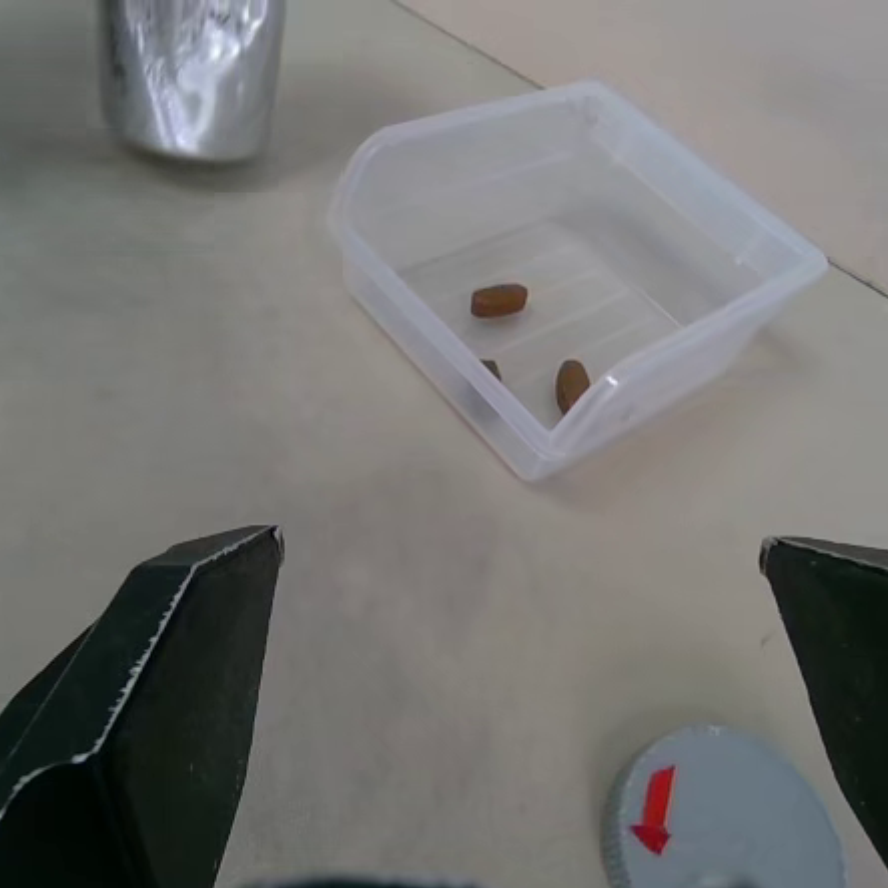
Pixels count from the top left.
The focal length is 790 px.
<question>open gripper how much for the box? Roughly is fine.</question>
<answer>11 cm</answer>
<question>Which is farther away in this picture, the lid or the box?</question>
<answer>the box</answer>
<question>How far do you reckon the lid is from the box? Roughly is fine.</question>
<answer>11 cm</answer>
